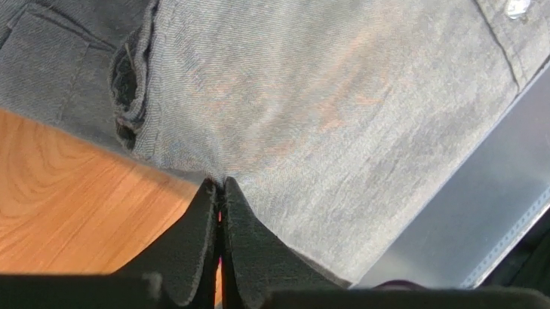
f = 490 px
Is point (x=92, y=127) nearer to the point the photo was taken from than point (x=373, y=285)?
Yes

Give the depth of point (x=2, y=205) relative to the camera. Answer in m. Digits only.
0.164

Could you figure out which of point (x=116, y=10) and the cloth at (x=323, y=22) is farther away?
cloth at (x=323, y=22)

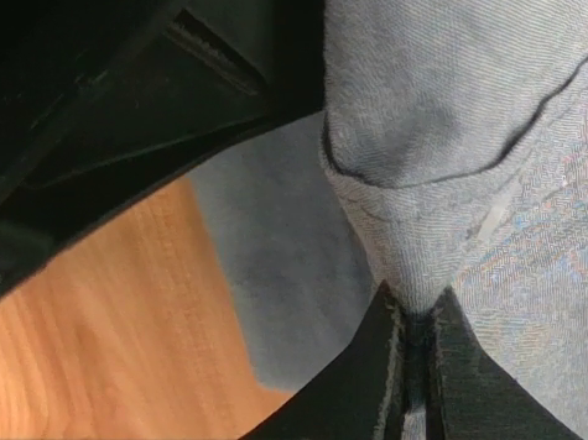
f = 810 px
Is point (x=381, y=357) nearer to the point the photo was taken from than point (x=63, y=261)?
Yes

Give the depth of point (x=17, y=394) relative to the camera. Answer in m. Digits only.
0.228

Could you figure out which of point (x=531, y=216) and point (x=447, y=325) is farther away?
point (x=531, y=216)

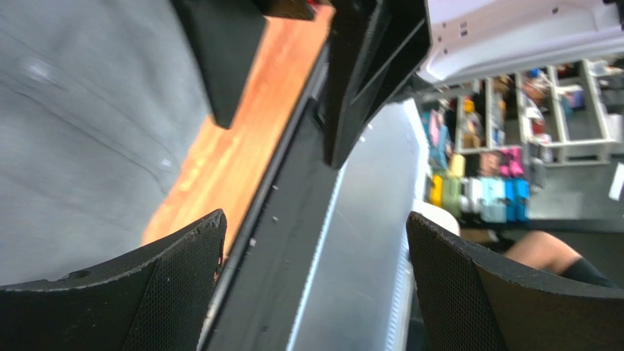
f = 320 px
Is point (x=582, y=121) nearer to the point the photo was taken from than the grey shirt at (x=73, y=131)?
No

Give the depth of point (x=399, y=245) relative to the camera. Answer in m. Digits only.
0.743

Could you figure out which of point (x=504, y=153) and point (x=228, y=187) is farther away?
point (x=504, y=153)

